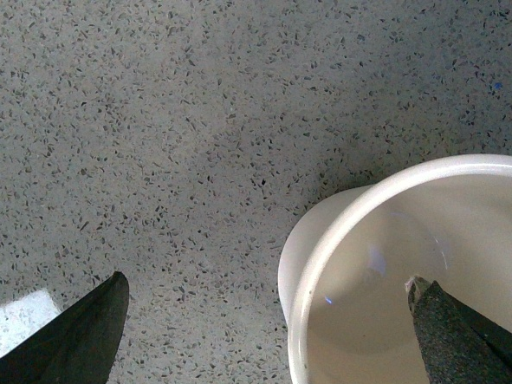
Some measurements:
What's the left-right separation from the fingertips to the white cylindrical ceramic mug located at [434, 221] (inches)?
Approximately 3.2 inches to the right.
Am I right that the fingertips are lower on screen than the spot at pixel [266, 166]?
Yes.
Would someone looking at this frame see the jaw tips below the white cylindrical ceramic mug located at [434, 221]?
Yes.
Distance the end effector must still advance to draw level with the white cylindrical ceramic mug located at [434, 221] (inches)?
Still 2.2 inches.
